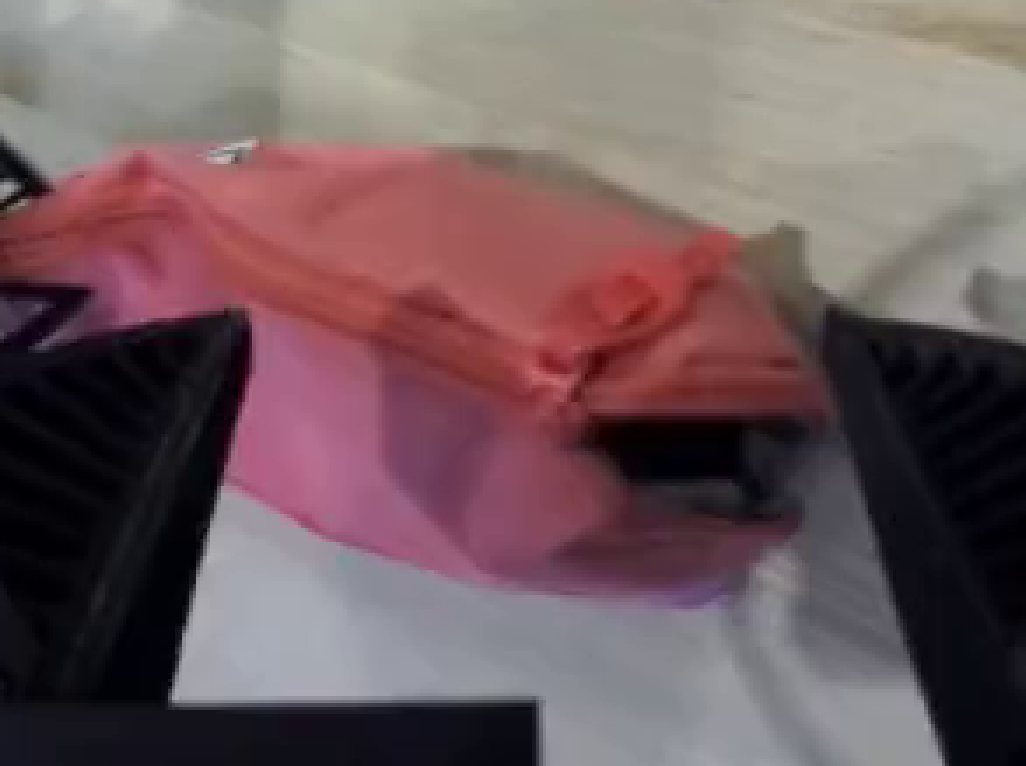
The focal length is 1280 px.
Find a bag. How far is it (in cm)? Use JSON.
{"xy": [530, 372], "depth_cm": 23.7}
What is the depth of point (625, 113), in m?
0.320
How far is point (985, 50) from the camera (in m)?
0.286
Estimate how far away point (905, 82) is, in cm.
29.3
